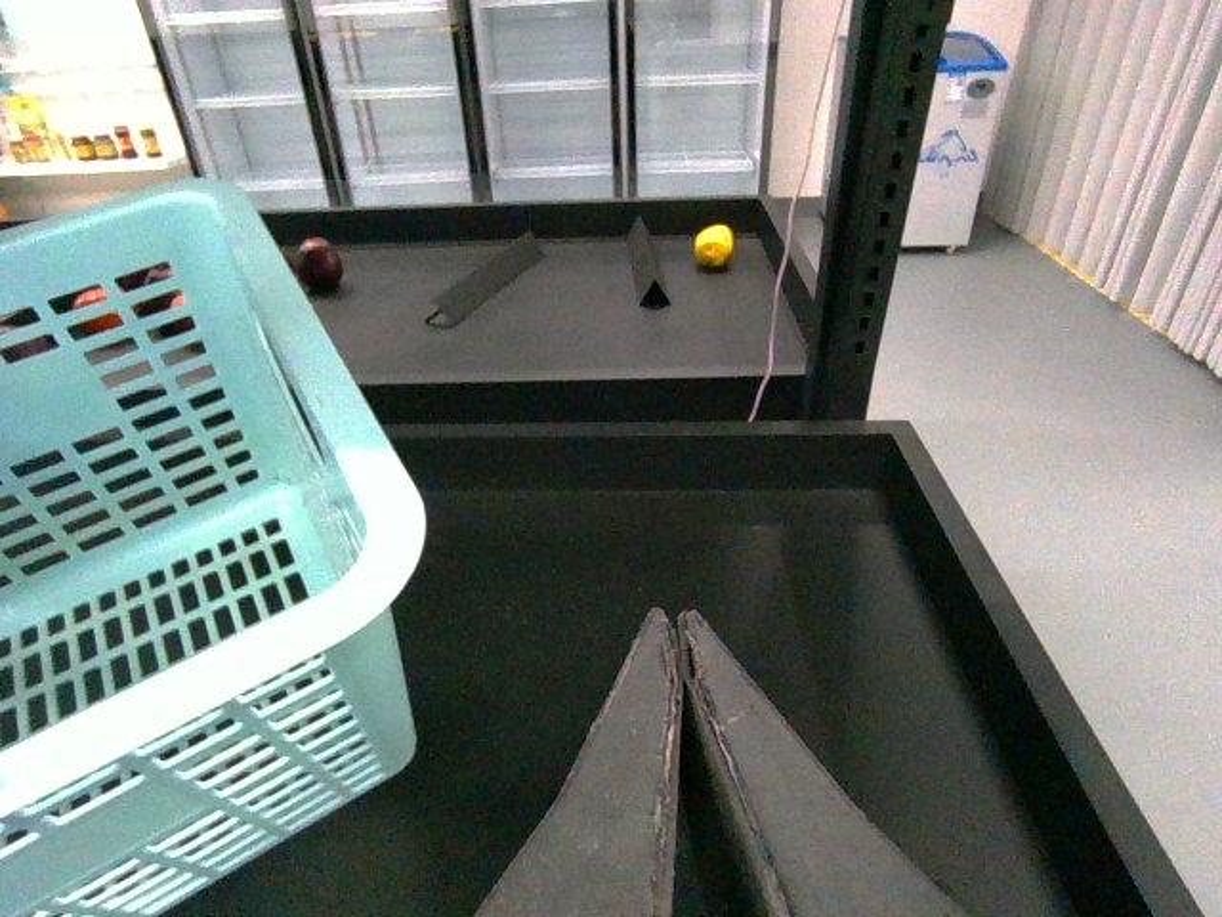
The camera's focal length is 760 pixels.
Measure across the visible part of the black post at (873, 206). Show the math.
True size ≈ 6.8 cm
Edges: (830, 198), (905, 213)
Apparent size = √((905 − 830)² + (213 − 198)²) = 76 px
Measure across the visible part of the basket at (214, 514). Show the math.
True size ≈ 31.7 cm
Edges: (211, 182), (211, 881)
Apparent size = 881 − 182 = 699 px
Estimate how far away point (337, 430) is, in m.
0.242
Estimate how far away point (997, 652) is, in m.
0.544
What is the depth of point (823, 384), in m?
0.788
